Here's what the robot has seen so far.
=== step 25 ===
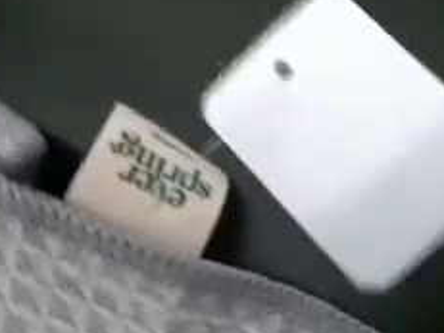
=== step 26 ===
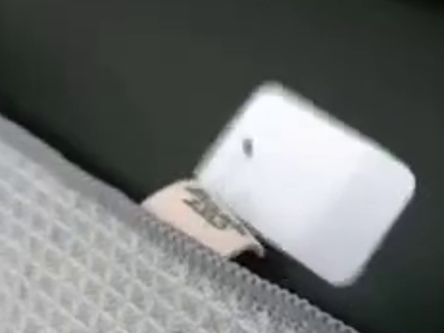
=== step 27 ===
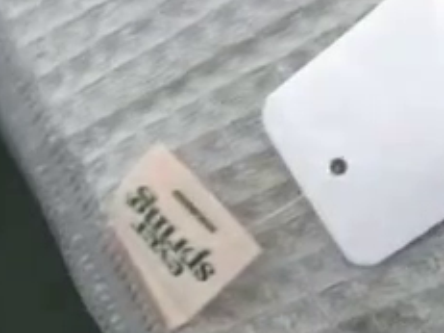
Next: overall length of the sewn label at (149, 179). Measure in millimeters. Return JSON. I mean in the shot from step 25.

{"result_mm": 26}

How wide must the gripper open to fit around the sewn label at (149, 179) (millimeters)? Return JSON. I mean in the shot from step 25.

{"result_mm": 18}

